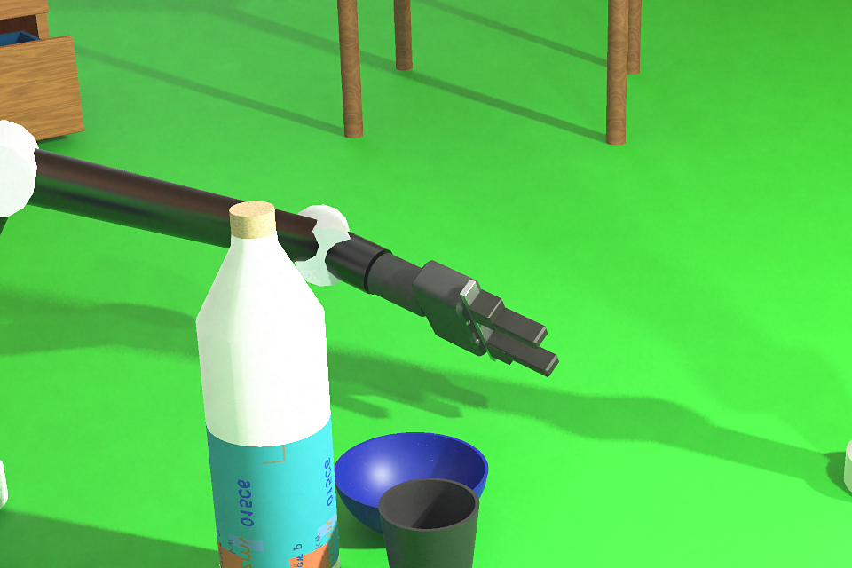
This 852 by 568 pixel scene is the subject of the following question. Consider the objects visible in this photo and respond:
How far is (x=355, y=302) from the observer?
1637mm

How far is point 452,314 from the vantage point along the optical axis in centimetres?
131.0

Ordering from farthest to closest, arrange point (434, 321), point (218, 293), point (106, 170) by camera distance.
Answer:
point (434, 321) → point (106, 170) → point (218, 293)

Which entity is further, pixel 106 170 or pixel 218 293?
pixel 106 170

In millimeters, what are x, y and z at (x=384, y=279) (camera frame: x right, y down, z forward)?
(-37, -4, 1364)

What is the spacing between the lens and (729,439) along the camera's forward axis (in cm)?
133.1

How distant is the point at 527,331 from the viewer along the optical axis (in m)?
1.277

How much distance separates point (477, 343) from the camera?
1.341 metres

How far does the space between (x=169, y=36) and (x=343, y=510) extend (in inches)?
68.61

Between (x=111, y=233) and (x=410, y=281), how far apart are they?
629 millimetres

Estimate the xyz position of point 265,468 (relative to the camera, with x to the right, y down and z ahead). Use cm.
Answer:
(-11.0, 12.6, 103.2)

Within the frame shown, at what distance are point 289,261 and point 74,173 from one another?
0.260m

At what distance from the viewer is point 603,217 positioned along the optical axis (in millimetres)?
1854

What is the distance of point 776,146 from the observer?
6.860 ft

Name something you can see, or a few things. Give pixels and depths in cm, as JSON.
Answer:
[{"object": "bottle", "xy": [267, 405], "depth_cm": 101.3}]

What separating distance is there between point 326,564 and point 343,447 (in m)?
0.261

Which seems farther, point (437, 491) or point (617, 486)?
point (617, 486)

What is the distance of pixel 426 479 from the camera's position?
43.30 inches
